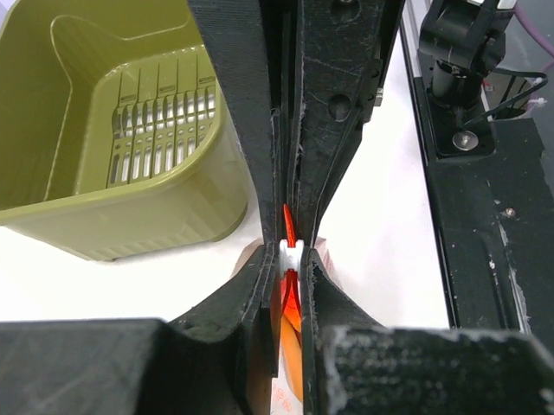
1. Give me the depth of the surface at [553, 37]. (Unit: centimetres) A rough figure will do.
50cm.
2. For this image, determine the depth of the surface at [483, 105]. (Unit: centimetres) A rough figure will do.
47cm.
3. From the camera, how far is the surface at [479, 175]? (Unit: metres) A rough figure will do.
0.43m.
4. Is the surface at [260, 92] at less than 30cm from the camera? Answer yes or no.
Yes.
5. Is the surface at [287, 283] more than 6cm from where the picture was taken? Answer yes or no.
Yes.
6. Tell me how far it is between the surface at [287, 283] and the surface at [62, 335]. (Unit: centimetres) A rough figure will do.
11cm.
